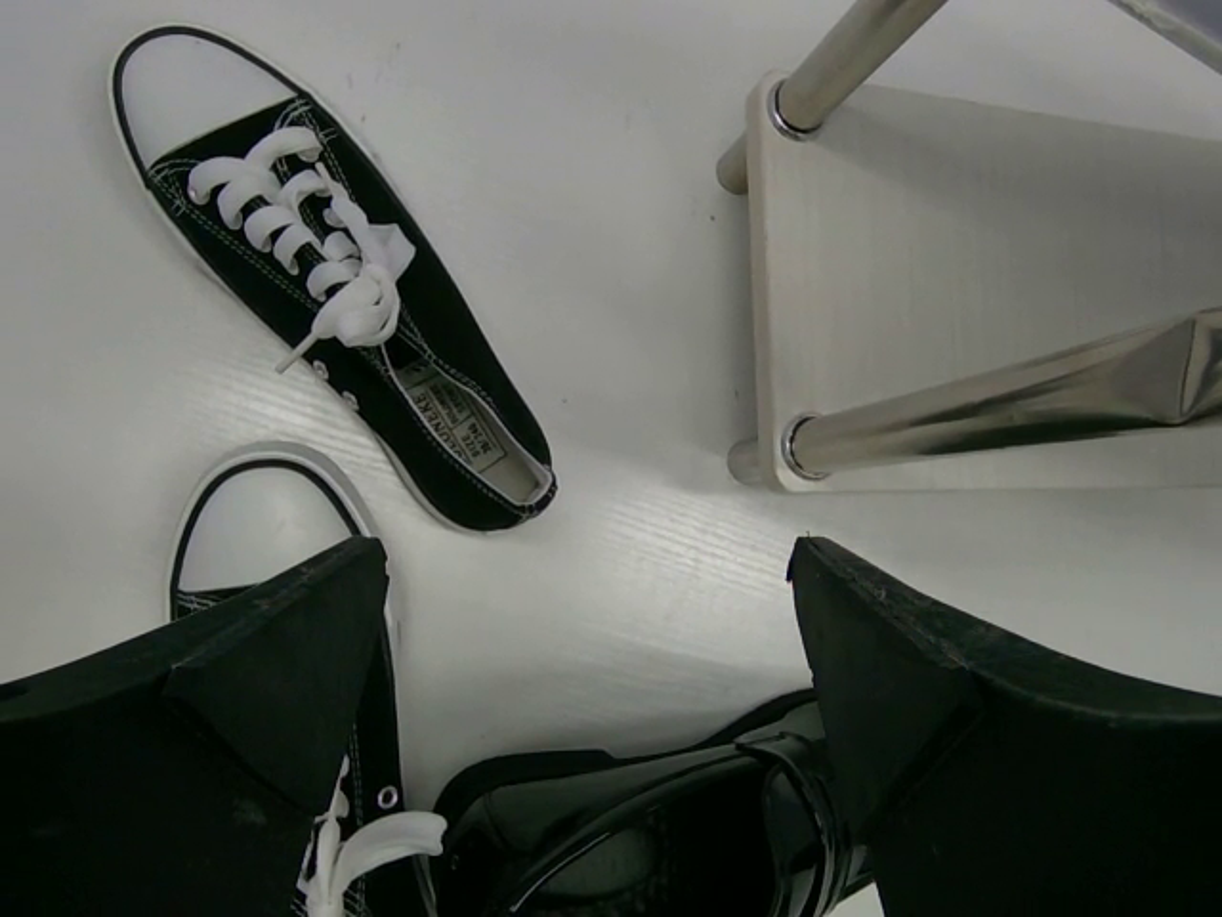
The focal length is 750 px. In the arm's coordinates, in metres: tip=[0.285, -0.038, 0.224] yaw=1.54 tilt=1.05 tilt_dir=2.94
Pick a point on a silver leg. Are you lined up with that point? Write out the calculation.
Silver leg: at (1152, 377)
Spot straight below the gripper: (478, 561)
Gap right in the picture ≈ 0.135 m
Gap up in the picture ≈ 0.041 m
Picture right, in the arm's axes = (cos(yaw), sin(yaw)) = (cos(1.54), sin(1.54)) = (0.031, 1.000)
Picture up, in the arm's axes = (-sin(yaw), cos(yaw)) = (-1.000, 0.031)
Move = gap right × picture right + gap up × picture up = 0.135 × (0.031, 1.000) + 0.041 × (-1.000, 0.031) = (-0.037, 0.136) m
Target = tip + move = (0.285, -0.038) + (-0.037, 0.136) = (0.248, 0.098) m
Distance to move = √((-0.037)² + 0.136²) = 0.141 m
Lined up (within 0.02 m)? 0.141 ≥ 0.02, so no
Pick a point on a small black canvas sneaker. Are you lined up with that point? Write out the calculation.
Small black canvas sneaker: at (260, 180)
Spot straight below the gripper: (478, 561)
Gap right in the picture ≈ -0.094 m
Gap up in the picture ≈ 0.146 m
Picture right, in the arm's axes = (cos(yaw), sin(yaw)) = (cos(1.54), sin(1.54)) = (0.031, 1.000)
Picture up, in the arm's axes = (-sin(yaw), cos(yaw)) = (-1.000, 0.031)
Move = gap right × picture right + gap up × picture up = -0.094 × (0.031, 1.000) + 0.146 × (-1.000, 0.031) = (-0.149, -0.089) m
Target = tip + move = (0.285, -0.038) + (-0.149, -0.089) = (0.136, -0.127) m
Distance to move = √((-0.149)² + (-0.089)²) = 0.174 m
Lined up (within 0.02 m)? 0.174 ≥ 0.02, so no
